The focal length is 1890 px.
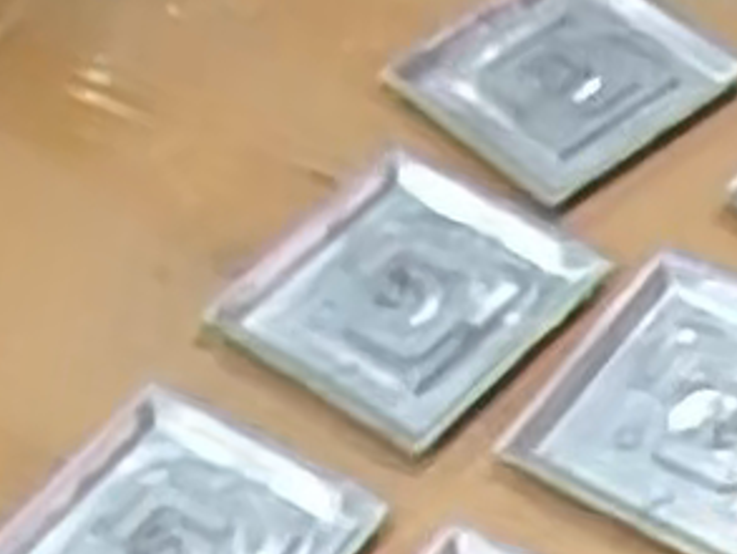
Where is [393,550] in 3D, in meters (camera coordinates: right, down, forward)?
(0.007, 0.074, 0.515)

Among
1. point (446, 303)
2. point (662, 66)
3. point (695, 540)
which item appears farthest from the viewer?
point (662, 66)

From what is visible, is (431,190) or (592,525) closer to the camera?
(592,525)

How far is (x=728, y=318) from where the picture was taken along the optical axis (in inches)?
21.77

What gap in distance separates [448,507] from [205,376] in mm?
95

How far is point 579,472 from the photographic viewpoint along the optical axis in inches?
20.56

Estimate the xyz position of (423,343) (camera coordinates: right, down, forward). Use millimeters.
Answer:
(16, 20, 564)

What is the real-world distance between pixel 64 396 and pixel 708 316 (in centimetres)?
19.5

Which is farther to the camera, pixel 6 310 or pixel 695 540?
pixel 6 310

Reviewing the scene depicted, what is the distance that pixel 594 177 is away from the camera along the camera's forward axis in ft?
1.987

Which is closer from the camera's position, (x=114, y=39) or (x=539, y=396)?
(x=539, y=396)

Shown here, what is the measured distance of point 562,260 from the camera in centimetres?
57.8

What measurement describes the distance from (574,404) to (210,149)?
0.594 feet

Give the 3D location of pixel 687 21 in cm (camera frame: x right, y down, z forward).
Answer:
(11.0, -8.8, 64.9)

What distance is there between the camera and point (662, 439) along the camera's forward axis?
525 mm

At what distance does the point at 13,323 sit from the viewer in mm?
609

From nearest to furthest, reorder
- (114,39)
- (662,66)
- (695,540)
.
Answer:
1. (695,540)
2. (662,66)
3. (114,39)

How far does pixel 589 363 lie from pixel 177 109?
200 millimetres

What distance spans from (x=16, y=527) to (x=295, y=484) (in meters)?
0.080

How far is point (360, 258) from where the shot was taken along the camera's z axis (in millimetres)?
597

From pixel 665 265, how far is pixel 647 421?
5.7cm

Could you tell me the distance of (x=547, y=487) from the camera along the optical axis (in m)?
0.521

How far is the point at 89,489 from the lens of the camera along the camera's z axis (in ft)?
1.794
